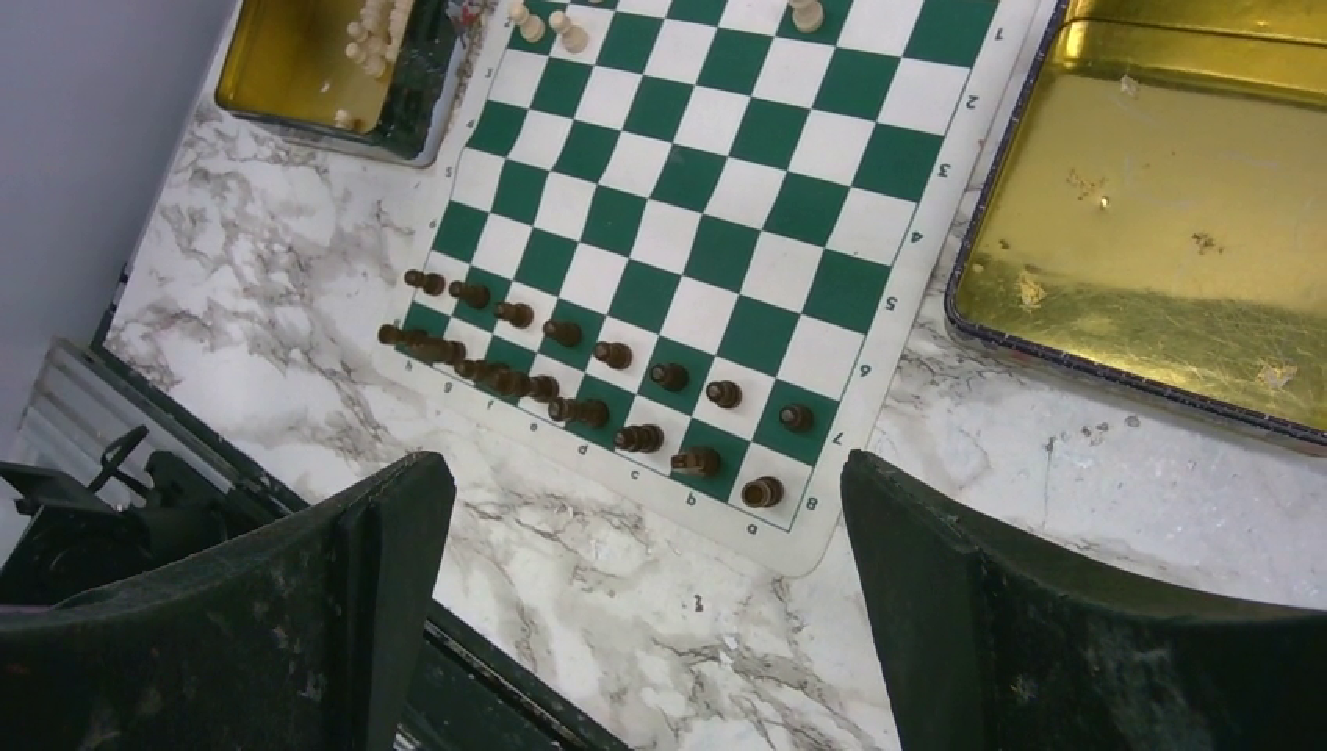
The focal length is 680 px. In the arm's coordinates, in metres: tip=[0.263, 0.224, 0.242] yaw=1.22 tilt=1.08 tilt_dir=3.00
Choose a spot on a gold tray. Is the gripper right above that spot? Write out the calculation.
Gold tray: at (1139, 274)
Going straight down, the gripper lands at: (819, 480)
Gap right in the image: about 0.151 m
Gap up in the image: about 0.090 m
Image right, in the arm's axes = (cos(yaw), sin(yaw)) = (cos(1.22), sin(1.22)) = (0.344, 0.939)
Image up, in the arm's axes = (-sin(yaw), cos(yaw)) = (-0.939, 0.344)
Move = gap right * image right + gap up * image up = 0.151 * (0.344, 0.939) + 0.090 * (-0.939, 0.344) = (-0.033, 0.173) m
Goal = tip + move = (0.263, 0.224) + (-0.033, 0.173) = (0.230, 0.397) m
Distance to move = sqrt((-0.033)^2 + 0.173^2) = 0.176 m
Lined up (within 0.02 m)? 0.176 >= 0.02, so no
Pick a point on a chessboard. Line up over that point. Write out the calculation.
Chessboard: at (703, 171)
Going straight down, the gripper lands at: (819, 480)
Gap right in the image: about -0.057 m
Gap up in the image: about 0.179 m
Image right, in the arm's axes = (cos(yaw), sin(yaw)) = (cos(1.22), sin(1.22)) = (0.344, 0.939)
Image up, in the arm's axes = (-sin(yaw), cos(yaw)) = (-0.939, 0.344)
Move = gap right * image right + gap up * image up = -0.057 * (0.344, 0.939) + 0.179 * (-0.939, 0.344) = (-0.188, 0.008) m
Goal = tip + move = (0.263, 0.224) + (-0.188, 0.008) = (0.075, 0.232) m
Distance to move = sqrt((-0.188)^2 + 0.008^2) = 0.188 m
Lined up before the move (within 0.02 m)? 0.188 >= 0.02, so no
